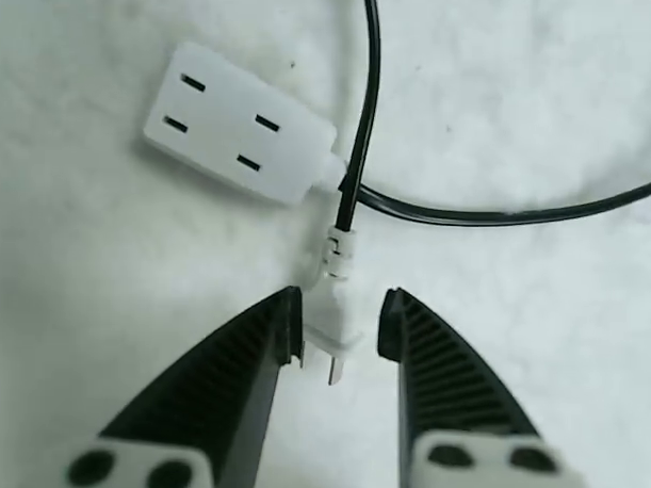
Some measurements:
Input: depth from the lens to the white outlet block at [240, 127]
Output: It's roughly 5.1 inches from the lens.
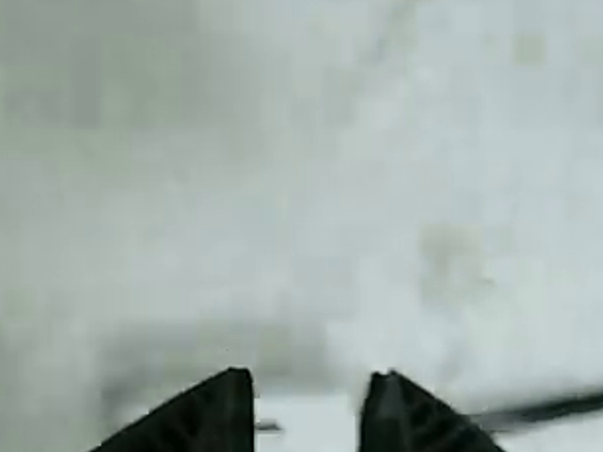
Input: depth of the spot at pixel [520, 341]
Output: It's roughly 7.4 inches from the lens.
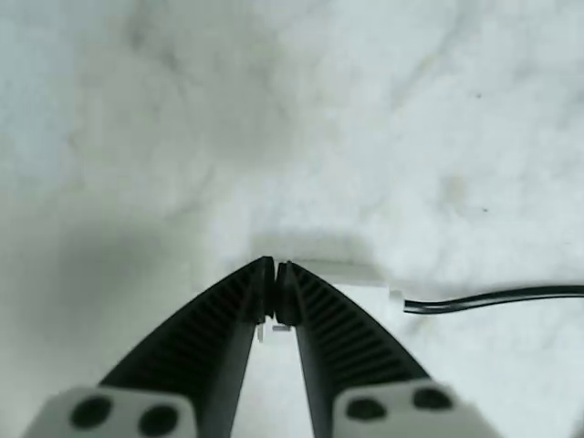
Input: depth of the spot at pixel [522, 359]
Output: It's roughly 6.8 inches from the lens.
